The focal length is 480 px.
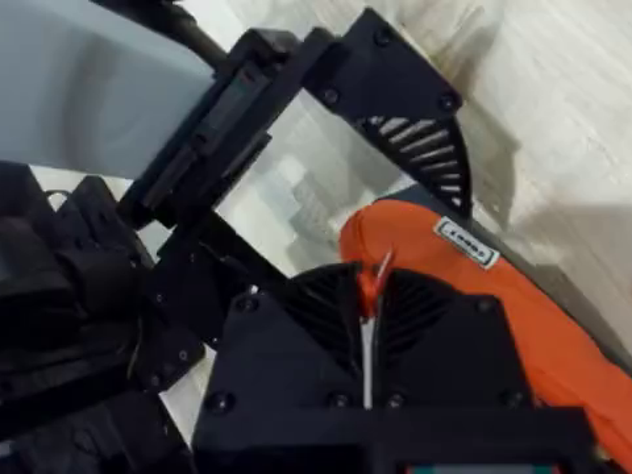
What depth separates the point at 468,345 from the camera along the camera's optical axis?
5.10 inches

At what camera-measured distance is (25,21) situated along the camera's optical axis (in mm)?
133

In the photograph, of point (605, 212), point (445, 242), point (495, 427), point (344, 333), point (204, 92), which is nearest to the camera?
point (495, 427)

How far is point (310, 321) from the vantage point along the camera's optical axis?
149 mm

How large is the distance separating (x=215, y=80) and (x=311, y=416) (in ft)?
0.442

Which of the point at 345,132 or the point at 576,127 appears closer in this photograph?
the point at 576,127

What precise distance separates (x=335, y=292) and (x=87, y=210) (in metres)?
0.369

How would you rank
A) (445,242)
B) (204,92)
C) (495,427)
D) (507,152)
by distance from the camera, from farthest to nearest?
(507,152) > (445,242) > (204,92) > (495,427)

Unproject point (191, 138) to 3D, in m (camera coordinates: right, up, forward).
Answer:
(-0.050, 0.040, 0.201)

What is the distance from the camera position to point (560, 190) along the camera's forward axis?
28.7 cm

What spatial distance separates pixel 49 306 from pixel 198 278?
0.170 meters

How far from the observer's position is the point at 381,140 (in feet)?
0.678

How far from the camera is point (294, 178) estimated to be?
37.5cm

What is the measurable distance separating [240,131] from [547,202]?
0.658ft

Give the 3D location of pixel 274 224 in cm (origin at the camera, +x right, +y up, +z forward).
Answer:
(-3.2, 1.0, 38.5)

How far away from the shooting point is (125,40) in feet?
0.518

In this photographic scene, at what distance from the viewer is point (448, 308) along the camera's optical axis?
14.3 centimetres

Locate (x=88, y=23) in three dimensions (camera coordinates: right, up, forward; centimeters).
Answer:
(-6.6, 6.3, 14.7)

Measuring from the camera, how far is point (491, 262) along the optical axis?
24.3 cm

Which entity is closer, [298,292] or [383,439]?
[383,439]

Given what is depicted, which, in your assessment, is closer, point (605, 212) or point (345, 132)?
point (605, 212)

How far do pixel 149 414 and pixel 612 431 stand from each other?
37.4cm

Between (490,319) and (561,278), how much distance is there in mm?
184
